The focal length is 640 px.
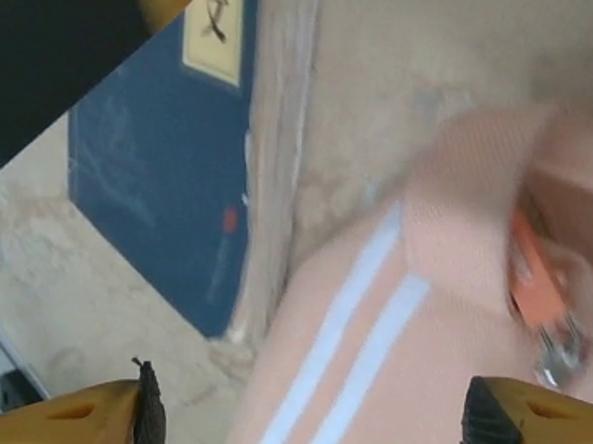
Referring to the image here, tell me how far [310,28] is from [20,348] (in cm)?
31.3

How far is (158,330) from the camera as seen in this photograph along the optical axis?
10.75 inches

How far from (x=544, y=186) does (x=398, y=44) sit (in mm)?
51

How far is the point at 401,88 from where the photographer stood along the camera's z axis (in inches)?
6.28

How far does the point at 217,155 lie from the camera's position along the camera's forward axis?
0.717 feet

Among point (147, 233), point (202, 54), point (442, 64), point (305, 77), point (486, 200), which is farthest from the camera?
point (147, 233)

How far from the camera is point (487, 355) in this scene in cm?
14.6

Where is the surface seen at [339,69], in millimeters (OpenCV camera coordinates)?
(12, -42, 172)

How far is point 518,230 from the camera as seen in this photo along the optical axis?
126 millimetres

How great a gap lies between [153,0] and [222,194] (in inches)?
5.10

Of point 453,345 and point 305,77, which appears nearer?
point 453,345

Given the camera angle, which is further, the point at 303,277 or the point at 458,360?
the point at 303,277

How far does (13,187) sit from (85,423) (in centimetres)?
30.9

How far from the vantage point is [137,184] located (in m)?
0.260

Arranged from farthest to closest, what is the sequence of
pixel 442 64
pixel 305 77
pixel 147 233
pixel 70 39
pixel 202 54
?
pixel 147 233, pixel 202 54, pixel 305 77, pixel 442 64, pixel 70 39

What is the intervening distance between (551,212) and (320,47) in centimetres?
7.7

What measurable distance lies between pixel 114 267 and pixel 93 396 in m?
0.211

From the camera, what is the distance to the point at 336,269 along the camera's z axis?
180 millimetres

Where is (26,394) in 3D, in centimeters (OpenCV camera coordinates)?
(-16.3, 10.4, 39.7)

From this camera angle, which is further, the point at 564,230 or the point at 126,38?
the point at 564,230

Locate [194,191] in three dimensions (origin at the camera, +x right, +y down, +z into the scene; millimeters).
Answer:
(-37, -11, 233)

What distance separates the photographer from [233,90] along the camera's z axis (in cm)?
20.5

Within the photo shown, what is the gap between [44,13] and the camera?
8.6 cm
